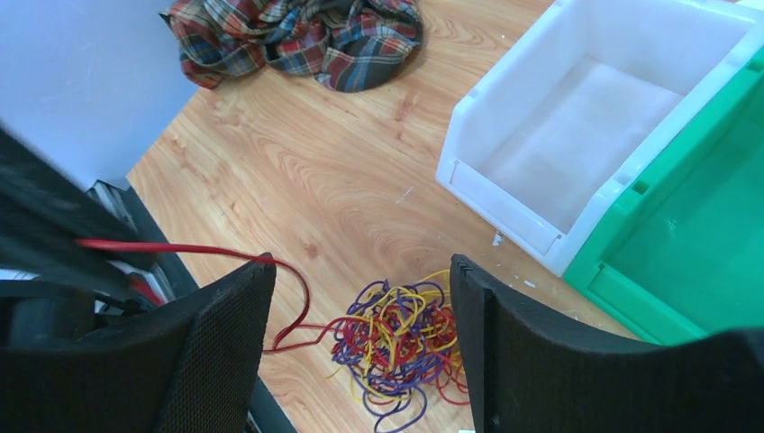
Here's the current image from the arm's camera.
- Picture-wise, does getting the green plastic bin located at (667, 266) to the white plastic bin located at (616, 67) require moving it down or up? Answer in JSON.
- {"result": "up"}
- Does a forward translation of 90 millimeters carry the gripper's fingertips past the point level with the white plastic bin located at (616, 67)? Answer in JSON.
- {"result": false}
- In which horizontal direction in the image must the green plastic bin located at (667, 266) be moved to line up with the gripper? Answer in JSON.
- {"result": "left"}
- left or right: which way must the white plastic bin located at (616, 67) shift to be centred horizontally in the frame? Answer in JSON.
- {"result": "left"}
- i'm wondering: would 90 millimeters forward leave the fingertips short of the green plastic bin located at (667, 266)? Answer in JSON.
- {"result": false}
